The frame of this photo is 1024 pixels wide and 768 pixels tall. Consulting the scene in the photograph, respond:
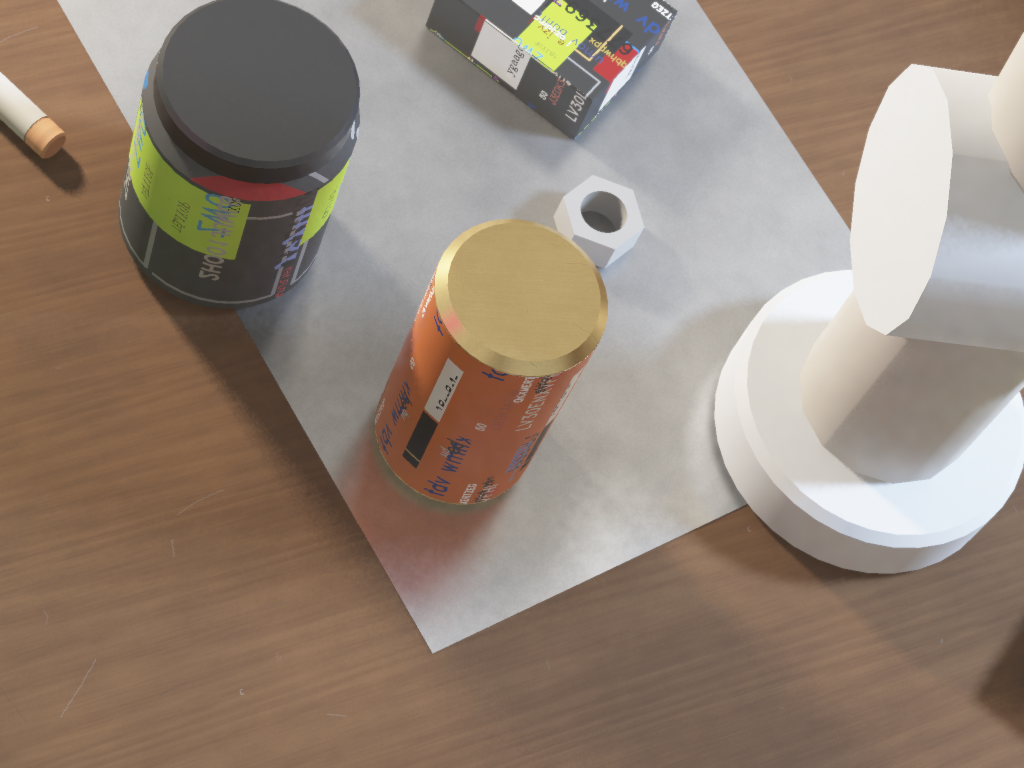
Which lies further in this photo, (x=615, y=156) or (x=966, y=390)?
(x=615, y=156)

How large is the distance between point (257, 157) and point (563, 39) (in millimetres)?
208

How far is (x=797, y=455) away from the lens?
1041 mm

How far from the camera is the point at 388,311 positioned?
1066 mm

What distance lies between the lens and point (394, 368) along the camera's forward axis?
1.006 m

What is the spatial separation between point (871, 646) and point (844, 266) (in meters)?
0.179

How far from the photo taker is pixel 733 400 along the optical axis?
1.054 m

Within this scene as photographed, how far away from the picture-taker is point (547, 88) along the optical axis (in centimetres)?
111.3

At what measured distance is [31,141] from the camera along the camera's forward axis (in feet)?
3.450

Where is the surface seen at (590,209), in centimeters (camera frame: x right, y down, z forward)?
(3.4, -7.6, 111.2)

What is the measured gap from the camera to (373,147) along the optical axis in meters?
1.101

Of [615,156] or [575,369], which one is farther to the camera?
[615,156]

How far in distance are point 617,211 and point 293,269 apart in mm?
154

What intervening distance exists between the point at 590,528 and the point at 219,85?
23.6 cm

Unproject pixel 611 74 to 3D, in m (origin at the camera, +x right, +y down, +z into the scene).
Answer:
(0.043, -0.134, 1.110)

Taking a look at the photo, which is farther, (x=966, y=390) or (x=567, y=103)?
(x=567, y=103)

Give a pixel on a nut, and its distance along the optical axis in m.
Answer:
(608,205), 1.107 m

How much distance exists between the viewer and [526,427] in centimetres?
97.3
